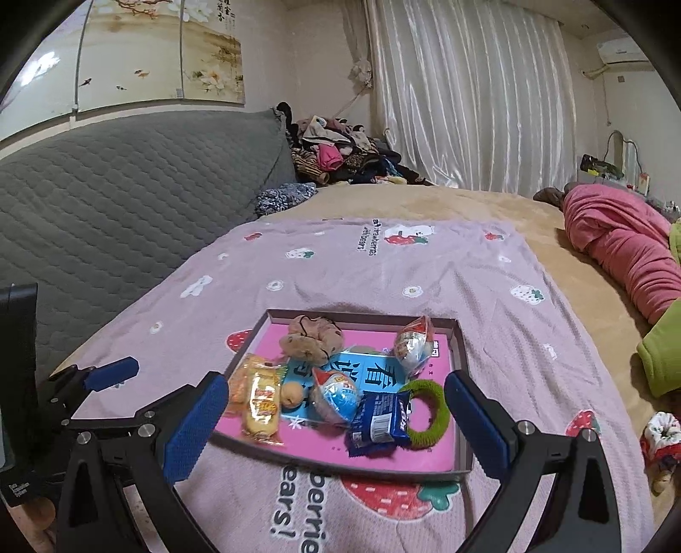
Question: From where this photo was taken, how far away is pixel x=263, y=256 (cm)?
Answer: 65.4 centimetres

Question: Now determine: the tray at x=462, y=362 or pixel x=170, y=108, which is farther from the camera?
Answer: pixel x=170, y=108

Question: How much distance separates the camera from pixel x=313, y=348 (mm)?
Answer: 312 millimetres

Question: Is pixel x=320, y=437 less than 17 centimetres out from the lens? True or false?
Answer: false

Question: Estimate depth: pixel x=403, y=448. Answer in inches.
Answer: 9.4 inches

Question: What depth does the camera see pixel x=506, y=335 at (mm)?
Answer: 345 millimetres

